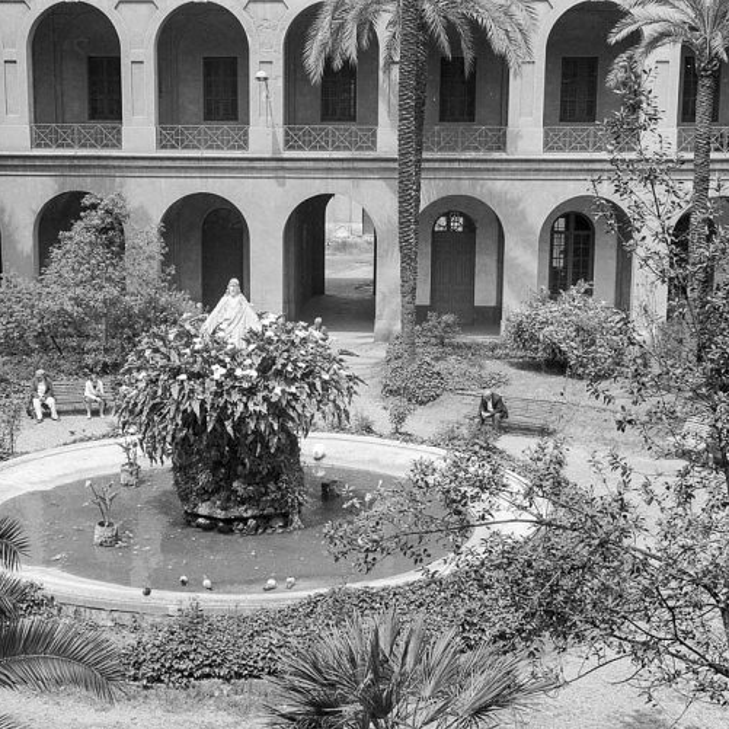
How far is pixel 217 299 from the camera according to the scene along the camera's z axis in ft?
103

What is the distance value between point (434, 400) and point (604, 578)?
15605 millimetres

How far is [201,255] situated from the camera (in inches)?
1235

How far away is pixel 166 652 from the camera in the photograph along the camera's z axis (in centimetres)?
993

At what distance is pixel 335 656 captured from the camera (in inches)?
245

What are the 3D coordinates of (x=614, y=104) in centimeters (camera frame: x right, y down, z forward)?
(599, -624, 2875)

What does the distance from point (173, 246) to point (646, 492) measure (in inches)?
1007

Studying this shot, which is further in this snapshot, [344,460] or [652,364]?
[344,460]

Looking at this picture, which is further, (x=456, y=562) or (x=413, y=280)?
(x=413, y=280)

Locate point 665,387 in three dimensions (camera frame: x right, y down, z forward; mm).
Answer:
(1579, 123, 6296)

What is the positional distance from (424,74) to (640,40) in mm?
6790

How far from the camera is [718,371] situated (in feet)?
20.3

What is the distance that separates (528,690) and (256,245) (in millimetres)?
22257

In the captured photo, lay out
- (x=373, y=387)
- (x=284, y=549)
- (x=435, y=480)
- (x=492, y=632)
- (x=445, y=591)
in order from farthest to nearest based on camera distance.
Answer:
(x=373, y=387) > (x=284, y=549) > (x=445, y=591) > (x=492, y=632) > (x=435, y=480)

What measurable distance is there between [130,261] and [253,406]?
12.2 m

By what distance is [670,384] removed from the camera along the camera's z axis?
6.28 m

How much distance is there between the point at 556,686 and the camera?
250 inches

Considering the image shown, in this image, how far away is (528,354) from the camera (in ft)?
80.6

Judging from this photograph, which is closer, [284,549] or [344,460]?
[284,549]

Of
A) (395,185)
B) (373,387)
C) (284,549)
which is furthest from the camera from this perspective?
(395,185)

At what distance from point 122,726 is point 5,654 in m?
2.77

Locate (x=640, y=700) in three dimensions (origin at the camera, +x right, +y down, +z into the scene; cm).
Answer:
(229, 279, 990)

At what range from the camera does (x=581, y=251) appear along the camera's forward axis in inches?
1201
